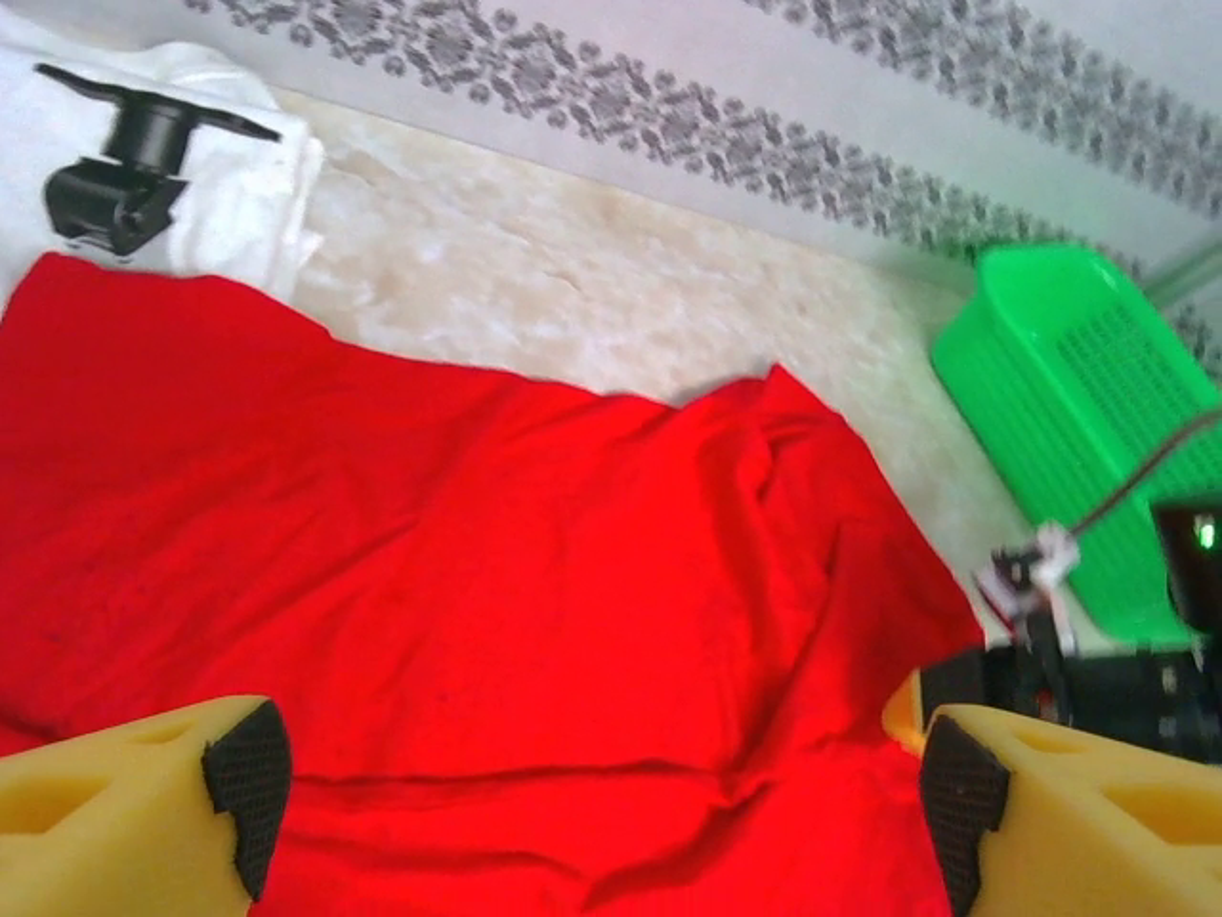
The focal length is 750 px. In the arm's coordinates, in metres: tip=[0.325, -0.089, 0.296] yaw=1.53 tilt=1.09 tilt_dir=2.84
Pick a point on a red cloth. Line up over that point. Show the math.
Red cloth: pixel (579, 640)
Spot straight below the gripper: (303, 880)
Gap right in the picture ≈ 0.117 m
Gap up in the picture ≈ 0.118 m
Picture right, in the arm's axes = (cos(yaw), sin(yaw)) = (cos(1.53), sin(1.53)) = (0.041, 0.999)
Picture up, in the arm's axes = (-sin(yaw), cos(yaw)) = (-0.999, 0.041)
Move = gap right × picture right + gap up × picture up = 0.117 × (0.041, 0.999) + 0.118 × (-0.999, 0.041) = (-0.113, 0.122) m
New position = tip + move = (0.325, -0.089) + (-0.113, 0.122) = (0.212, 0.033) m
Length of the move = √((-0.113)² + 0.122²) = 0.166 m
Lined up before moving (within 0.02 m)? 0.166 ≥ 0.02, so no
